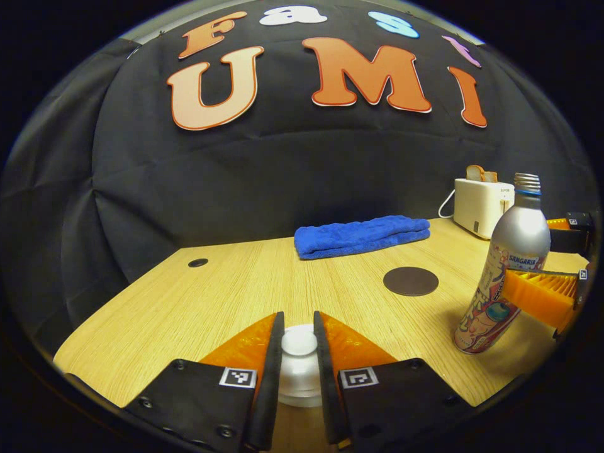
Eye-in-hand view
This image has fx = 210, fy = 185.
- Is the dark round coaster at (410, 281) farther from the camera than the pale wooden table at (243, 289)? True or false?
= False.
- Distance from camera: which is greater, the spot at (253, 311) or the folded blue towel at (362, 236)?
= folded blue towel at (362, 236)
- How much greater is the camera distance to the spot at (132, 189) than to the spot at (134, 305), in cm? Digits only.
= 21.6
- Camera distance of the spot at (395, 342), in cm? Digits only.
= 17.0
